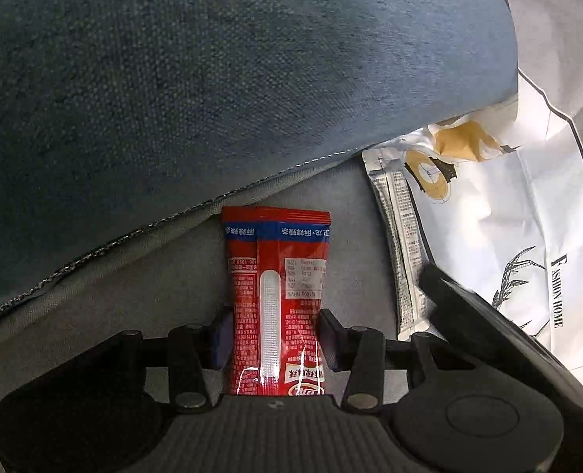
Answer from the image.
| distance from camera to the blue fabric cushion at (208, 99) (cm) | 5.1 |
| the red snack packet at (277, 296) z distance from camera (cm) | 14.3 |
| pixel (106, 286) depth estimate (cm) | 13.7 |
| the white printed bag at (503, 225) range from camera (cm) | 31.1 |
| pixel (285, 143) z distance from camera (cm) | 8.9 |
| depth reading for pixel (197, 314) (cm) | 16.0 |
